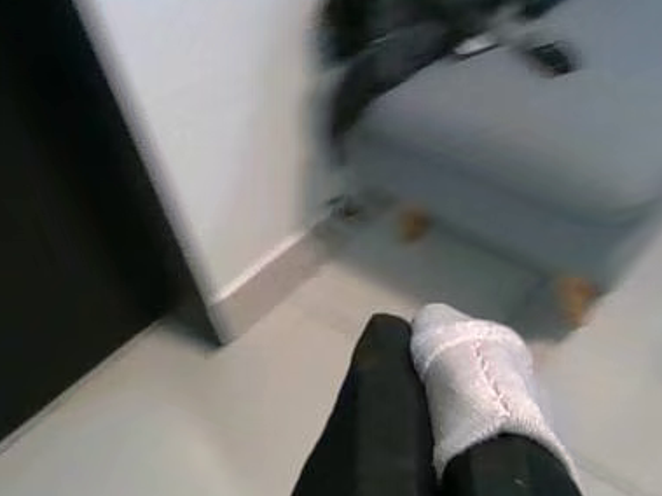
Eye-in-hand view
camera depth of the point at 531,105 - 33.8 inches
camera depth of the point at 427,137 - 34.9 inches
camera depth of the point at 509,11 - 39.2 inches
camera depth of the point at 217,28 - 34.8 inches
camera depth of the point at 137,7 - 32.1 inches
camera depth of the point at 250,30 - 36.1 inches
